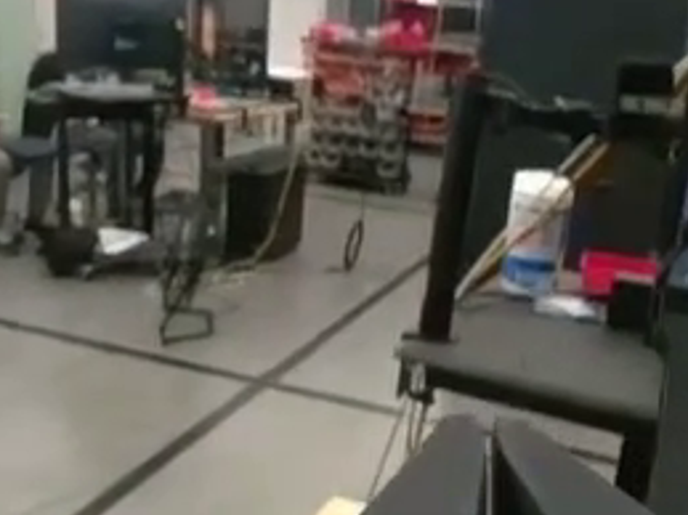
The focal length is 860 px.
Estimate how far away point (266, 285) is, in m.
4.34
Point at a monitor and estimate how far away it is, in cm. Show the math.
Pixel: (120, 17)
Endpoints: (57, 23), (185, 29)
Apparent span = √((185 − 57)² + (29 − 23)²) = 128 px
Physical span ≈ 56.3 cm
Depth = focal length × physical span ÷ apparent span = 860 × 56.3 ÷ 128 = 378.3 cm
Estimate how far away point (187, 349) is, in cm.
353.8
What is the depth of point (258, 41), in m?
5.26
